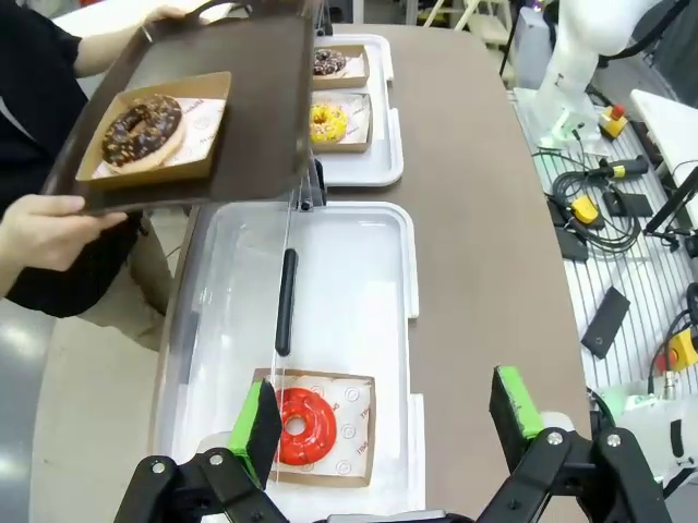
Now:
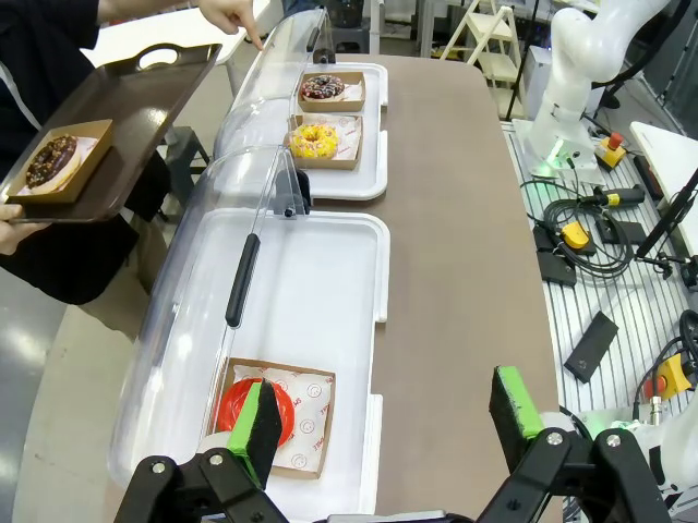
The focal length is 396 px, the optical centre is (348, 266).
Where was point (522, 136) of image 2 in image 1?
[525, 106]
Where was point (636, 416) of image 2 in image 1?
[651, 390]
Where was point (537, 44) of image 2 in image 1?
[525, 4]
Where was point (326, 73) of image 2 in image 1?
[325, 47]
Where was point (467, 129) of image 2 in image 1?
[476, 103]
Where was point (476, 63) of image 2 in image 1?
[465, 26]
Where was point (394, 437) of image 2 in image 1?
[435, 434]
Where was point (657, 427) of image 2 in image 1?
[675, 403]
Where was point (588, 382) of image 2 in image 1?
[604, 358]
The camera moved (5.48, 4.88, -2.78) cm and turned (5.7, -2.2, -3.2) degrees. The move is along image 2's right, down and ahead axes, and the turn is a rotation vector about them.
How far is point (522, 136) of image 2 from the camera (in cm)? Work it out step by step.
In image 1: (525, 106)
Lens distortion: too large to triangulate
Depth by eye ~ 98.1 cm
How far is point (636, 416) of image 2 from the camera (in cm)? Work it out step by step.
In image 1: (651, 390)
Lens distortion: too large to triangulate
Depth by eye ~ 52.6 cm
